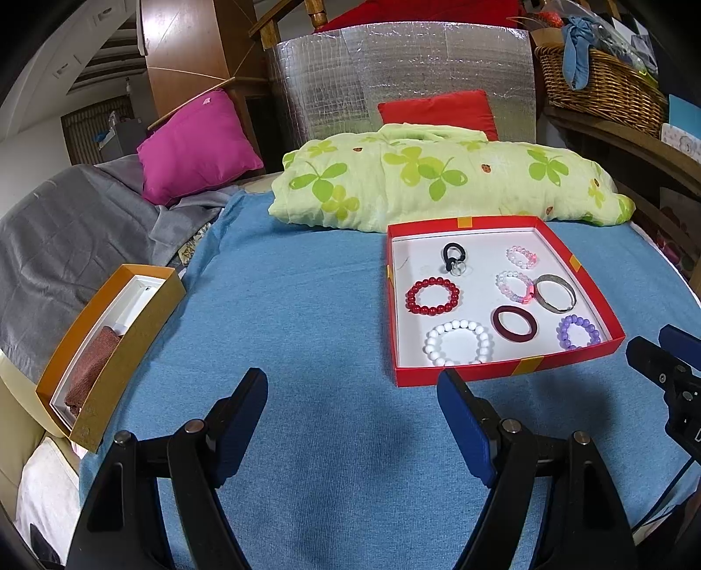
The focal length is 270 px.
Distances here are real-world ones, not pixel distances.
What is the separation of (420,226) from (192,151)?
680 mm

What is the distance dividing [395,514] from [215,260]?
1.798 ft

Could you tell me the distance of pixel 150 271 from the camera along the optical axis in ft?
1.428

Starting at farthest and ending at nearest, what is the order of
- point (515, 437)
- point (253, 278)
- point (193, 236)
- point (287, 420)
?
point (193, 236) → point (253, 278) → point (287, 420) → point (515, 437)

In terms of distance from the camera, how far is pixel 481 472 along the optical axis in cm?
6.2

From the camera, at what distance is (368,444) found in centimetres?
20.4

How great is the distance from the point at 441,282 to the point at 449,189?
212 mm

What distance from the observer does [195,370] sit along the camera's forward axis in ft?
0.984

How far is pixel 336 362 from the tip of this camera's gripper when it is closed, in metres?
0.146

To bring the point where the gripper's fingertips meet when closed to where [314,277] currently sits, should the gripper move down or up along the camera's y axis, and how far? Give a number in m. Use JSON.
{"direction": "up", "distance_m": 0.069}

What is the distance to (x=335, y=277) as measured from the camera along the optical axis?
38.5 cm

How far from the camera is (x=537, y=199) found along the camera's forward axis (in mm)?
372

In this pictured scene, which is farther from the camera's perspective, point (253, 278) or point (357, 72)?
point (357, 72)

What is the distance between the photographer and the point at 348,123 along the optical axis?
0.889 m

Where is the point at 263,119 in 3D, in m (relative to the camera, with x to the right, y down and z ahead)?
(-0.333, -0.697, 0.823)

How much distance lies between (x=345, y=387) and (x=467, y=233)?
1.018 feet

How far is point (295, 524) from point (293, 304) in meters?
0.266

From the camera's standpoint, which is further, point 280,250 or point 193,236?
point 193,236

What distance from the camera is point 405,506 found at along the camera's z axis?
0.160 meters

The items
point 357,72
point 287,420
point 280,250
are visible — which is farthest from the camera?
point 357,72

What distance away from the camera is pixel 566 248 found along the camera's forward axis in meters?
0.286

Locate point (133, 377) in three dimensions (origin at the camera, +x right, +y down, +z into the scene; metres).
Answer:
(-0.342, 0.120, 0.309)

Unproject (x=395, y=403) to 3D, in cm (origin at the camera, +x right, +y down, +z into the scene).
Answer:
(4.0, 9.2, 22.7)

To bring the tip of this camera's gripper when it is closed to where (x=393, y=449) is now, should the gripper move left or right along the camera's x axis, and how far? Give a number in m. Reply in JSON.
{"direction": "right", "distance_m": 0.036}

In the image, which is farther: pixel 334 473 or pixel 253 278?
pixel 253 278

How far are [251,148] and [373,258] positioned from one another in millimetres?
579

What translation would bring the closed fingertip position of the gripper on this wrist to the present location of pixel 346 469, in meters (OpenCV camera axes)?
(-0.003, 0.104, 0.061)
